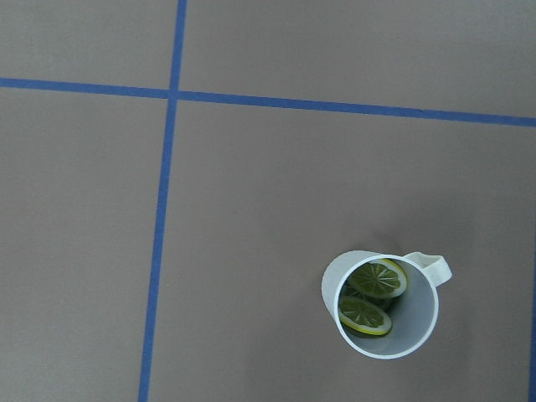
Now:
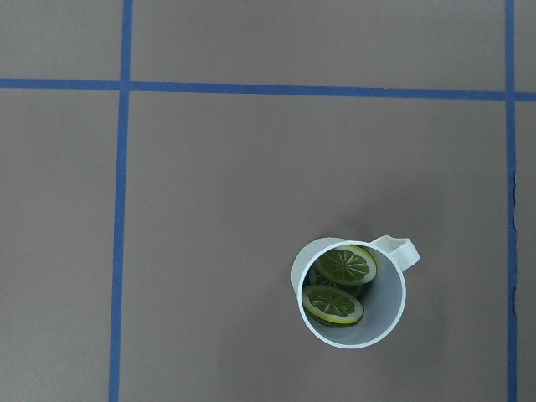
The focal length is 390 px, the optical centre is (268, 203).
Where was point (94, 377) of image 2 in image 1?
[126, 371]
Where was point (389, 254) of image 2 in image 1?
[423, 269]
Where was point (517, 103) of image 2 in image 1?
out of view
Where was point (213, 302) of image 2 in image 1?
[245, 306]
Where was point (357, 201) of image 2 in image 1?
[389, 217]
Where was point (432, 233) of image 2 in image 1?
[460, 252]
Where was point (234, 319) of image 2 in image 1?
[265, 323]
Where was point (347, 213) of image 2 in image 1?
[379, 228]
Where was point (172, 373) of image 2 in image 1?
[202, 372]
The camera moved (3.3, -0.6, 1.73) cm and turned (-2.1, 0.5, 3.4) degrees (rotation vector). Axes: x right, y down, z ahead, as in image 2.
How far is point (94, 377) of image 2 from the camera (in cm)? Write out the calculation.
Match in image 1: (126, 371)
Lens distortion: small
Without the rotation = (126, 371) rotated by (2.1, -0.5, -3.4) degrees = (134, 363)
Parallax in x = 134 - 94 = 40 px
Pixels from centre = 134 - 268 = -134 px
Depth = (focal length × move right - pixels from centre × move ahead) / parallax = (390 × 3.3 - (-134) × 1.73) / 40 = (1287 - (-231.82)) / 40 = 1518.82 / 40 = 38.0 cm
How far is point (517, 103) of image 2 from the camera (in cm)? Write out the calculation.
Match in image 1: out of view, so can't triangulate
Depth by eye ≈ 39.2 cm
